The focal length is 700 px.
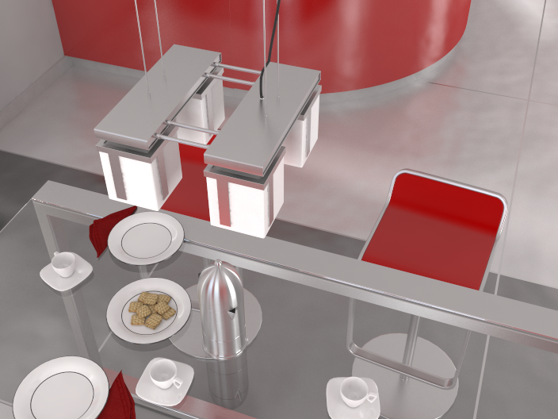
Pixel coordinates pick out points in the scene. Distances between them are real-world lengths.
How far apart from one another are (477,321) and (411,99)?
271cm

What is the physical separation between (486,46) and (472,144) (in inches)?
44.7

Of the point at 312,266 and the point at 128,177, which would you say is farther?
the point at 312,266

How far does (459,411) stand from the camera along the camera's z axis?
5.23ft

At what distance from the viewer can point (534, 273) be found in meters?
3.25

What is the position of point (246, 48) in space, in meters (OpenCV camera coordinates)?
(-0.19, -0.93, 4.01)

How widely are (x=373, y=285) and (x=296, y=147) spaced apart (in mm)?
690

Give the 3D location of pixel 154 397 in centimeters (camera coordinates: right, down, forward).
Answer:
(-28, 43, 161)

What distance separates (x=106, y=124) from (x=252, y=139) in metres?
0.25

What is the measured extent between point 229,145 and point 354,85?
317cm

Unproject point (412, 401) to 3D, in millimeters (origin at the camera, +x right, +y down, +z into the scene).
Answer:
(302, 435, 1613)

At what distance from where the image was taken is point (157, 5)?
4.02 metres

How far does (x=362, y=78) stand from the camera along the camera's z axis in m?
4.16

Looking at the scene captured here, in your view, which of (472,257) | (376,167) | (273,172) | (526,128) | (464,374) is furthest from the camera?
(526,128)

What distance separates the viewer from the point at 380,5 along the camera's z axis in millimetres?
3874

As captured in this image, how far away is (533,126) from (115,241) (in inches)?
115

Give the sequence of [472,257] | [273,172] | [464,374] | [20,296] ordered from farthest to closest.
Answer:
[472,257] > [20,296] > [464,374] > [273,172]

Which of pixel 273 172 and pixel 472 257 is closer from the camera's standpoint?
pixel 273 172

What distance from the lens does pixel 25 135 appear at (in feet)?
13.3

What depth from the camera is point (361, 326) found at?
177 centimetres

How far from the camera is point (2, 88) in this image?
4038 mm

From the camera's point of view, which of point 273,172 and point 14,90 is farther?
point 14,90

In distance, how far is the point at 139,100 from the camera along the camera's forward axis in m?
1.22
